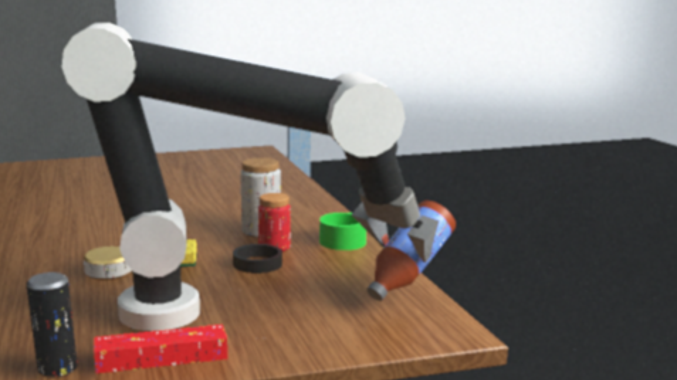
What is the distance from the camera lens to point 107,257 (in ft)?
4.289

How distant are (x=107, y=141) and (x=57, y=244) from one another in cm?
51.1

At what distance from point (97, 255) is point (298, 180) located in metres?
0.735

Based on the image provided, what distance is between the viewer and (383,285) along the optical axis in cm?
117.9

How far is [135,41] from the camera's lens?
3.375 ft

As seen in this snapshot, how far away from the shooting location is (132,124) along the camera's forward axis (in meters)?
1.048

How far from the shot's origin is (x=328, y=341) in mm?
1096

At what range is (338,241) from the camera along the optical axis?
146.1cm

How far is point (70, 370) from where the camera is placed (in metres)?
0.973

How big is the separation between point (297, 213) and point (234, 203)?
0.539 ft

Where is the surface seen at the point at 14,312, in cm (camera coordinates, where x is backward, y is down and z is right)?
(-115.9, 19.3, -51.4)

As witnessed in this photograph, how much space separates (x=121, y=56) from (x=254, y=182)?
52.9 centimetres

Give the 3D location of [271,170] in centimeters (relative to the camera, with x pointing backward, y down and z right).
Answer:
(-149.8, -3.7, -13.2)

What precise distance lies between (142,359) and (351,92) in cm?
44.6

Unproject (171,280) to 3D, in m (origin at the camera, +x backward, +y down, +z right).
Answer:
(-1.122, 0.134, -0.252)

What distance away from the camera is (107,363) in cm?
98.2

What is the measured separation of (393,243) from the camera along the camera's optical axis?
47.36 inches
